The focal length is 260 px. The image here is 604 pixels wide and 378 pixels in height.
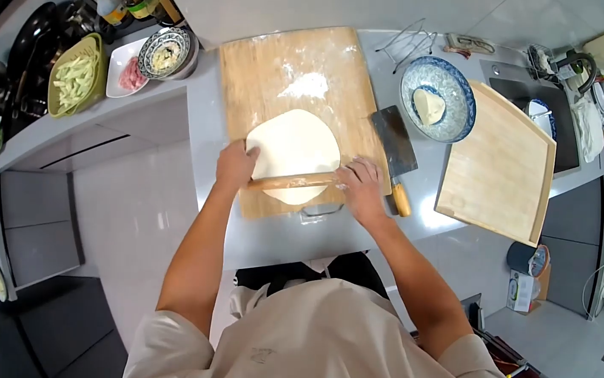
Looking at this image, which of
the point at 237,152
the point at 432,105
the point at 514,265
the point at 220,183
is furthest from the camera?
the point at 514,265

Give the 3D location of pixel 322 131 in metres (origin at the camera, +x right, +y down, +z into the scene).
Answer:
(0.047, -0.134, 0.599)

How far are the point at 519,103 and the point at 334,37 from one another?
847mm

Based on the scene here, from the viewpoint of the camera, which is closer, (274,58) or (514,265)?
(274,58)

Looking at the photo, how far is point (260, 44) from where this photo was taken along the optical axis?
1.922 ft

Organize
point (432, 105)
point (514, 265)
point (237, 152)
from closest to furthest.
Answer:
point (237, 152)
point (432, 105)
point (514, 265)

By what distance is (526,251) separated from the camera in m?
1.226

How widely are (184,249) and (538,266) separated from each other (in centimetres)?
204.2

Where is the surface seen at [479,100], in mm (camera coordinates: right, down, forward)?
(509, -254, 590)

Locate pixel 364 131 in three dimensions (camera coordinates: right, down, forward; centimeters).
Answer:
(15.0, -13.6, 60.0)

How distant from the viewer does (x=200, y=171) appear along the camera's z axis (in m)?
0.605

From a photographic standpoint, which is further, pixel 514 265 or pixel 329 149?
pixel 514 265

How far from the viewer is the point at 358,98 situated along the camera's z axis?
59.9 centimetres

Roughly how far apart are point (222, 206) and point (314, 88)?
35.4cm

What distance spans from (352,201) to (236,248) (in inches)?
11.58

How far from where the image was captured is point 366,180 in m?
0.536

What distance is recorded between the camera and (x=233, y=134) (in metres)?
0.587

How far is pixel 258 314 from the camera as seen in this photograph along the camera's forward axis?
13.12 inches

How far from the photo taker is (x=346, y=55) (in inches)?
23.32

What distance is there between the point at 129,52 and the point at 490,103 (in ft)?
3.487

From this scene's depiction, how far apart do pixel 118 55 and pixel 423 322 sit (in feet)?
3.198

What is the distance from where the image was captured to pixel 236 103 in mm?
585

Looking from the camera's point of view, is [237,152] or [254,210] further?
[254,210]
